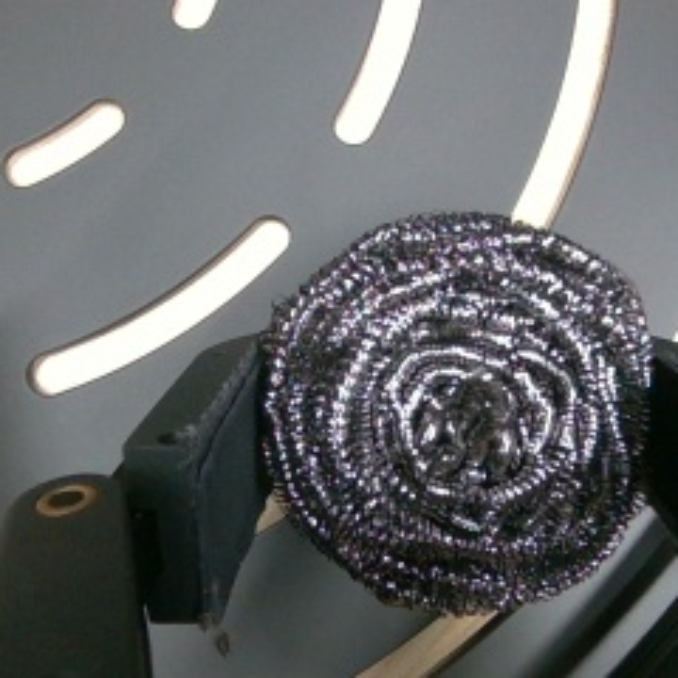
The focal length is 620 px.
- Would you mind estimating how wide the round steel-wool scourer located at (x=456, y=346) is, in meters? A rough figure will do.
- approximately 0.05 m
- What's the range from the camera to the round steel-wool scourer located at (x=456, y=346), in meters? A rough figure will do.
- approximately 0.08 m
